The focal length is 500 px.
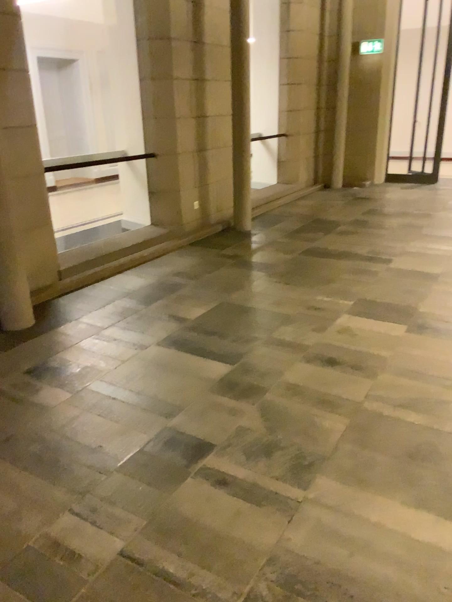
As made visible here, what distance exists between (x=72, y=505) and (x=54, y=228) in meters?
3.30

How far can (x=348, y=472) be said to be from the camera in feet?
6.78

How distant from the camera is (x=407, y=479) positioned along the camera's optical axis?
202cm

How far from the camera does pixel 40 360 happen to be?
305cm

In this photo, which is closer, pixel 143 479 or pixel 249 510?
pixel 249 510

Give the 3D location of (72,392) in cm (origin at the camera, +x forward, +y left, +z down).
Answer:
(269, 82, 53)

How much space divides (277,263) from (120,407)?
2602 mm

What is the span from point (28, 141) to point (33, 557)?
2645mm

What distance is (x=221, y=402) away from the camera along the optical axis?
260 centimetres

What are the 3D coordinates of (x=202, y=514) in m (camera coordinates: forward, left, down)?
(1.86, 0.08, 0.82)

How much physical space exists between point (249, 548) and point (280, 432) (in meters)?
0.68

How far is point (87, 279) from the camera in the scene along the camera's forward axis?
4371 millimetres

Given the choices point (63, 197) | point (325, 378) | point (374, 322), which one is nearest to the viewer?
point (325, 378)

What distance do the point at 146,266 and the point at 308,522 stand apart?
3.35m

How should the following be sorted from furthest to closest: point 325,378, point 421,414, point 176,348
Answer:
1. point 176,348
2. point 325,378
3. point 421,414

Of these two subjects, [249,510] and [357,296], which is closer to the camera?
[249,510]

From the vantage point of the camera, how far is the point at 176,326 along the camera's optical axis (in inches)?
137

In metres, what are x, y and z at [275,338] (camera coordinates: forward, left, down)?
(3.28, -0.33, 0.29)

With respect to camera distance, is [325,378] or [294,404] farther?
[325,378]

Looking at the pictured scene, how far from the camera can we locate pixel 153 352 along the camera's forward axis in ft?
10.2

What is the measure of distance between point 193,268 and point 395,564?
338cm

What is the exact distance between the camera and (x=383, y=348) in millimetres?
3109

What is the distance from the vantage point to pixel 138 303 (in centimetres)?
389
